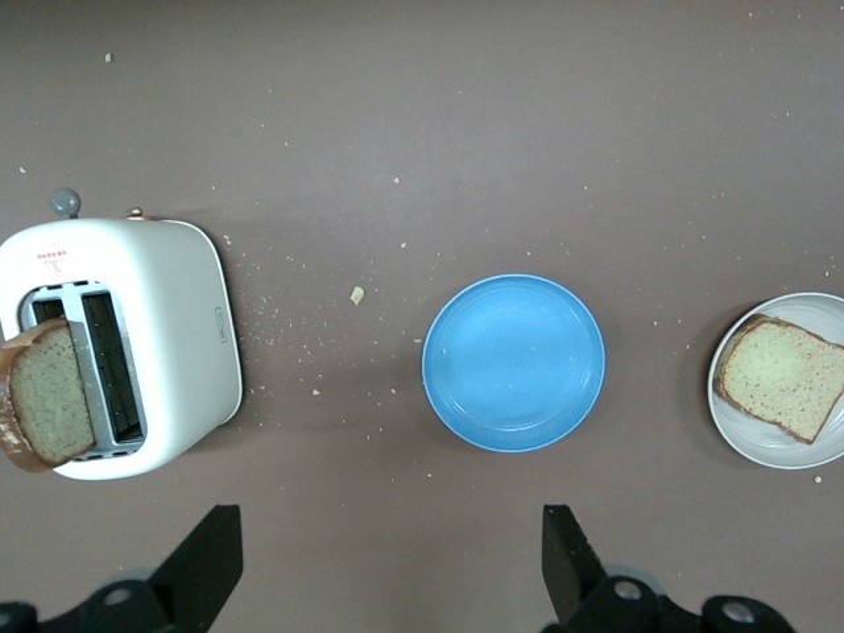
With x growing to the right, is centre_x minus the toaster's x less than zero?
No
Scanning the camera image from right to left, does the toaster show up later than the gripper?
Yes
